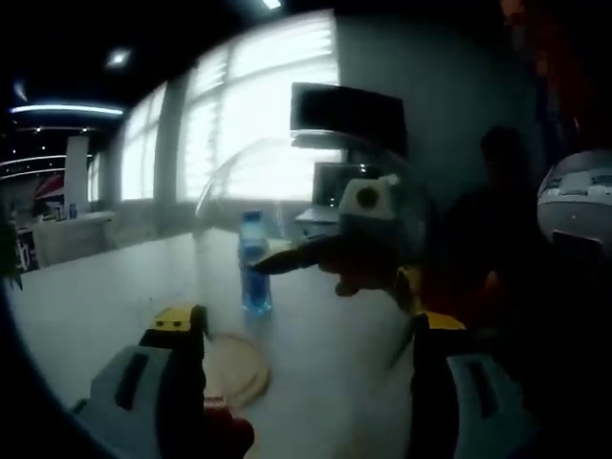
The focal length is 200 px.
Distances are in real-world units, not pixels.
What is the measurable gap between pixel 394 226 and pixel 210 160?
6.153ft

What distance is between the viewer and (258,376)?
0.684 feet

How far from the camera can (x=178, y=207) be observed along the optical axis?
188.1 cm

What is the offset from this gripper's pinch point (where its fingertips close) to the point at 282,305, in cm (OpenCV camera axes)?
(-6.4, 14.3, 31.1)

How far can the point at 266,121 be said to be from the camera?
56.72 inches

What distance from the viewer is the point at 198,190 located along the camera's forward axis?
1.755m

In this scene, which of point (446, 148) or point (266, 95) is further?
point (266, 95)

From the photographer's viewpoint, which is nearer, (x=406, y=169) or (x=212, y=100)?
(x=406, y=169)

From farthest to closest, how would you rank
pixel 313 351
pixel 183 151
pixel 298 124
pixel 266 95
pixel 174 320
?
pixel 183 151 → pixel 266 95 → pixel 298 124 → pixel 313 351 → pixel 174 320

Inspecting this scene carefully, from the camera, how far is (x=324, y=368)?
0.806 ft

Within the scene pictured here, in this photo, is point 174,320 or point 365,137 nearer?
point 174,320

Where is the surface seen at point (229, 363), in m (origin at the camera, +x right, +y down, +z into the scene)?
(-0.120, 0.208, 0.223)

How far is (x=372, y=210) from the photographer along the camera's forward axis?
244 mm

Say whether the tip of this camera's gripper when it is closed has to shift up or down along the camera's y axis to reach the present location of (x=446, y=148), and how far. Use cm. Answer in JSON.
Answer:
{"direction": "up", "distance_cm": 47.7}

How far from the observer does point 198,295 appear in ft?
1.422

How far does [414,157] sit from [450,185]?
0.898 feet

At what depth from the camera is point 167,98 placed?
1932 mm

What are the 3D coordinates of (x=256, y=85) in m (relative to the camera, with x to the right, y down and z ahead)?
(-0.481, -1.194, 1.443)

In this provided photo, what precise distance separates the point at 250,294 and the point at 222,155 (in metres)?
1.587

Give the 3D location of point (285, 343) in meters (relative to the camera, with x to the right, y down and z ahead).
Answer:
(-0.045, 0.213, 0.304)

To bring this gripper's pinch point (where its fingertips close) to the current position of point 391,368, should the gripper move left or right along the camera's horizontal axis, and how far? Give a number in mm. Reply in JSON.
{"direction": "right", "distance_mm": 125}

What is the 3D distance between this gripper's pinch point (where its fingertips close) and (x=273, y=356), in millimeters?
230

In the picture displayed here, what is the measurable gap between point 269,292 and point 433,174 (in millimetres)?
1068

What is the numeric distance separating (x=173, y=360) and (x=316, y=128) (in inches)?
38.42

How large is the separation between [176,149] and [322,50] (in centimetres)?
186.2

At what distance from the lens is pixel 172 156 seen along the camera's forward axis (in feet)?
6.181

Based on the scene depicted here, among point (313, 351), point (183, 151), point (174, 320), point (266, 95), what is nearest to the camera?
point (174, 320)
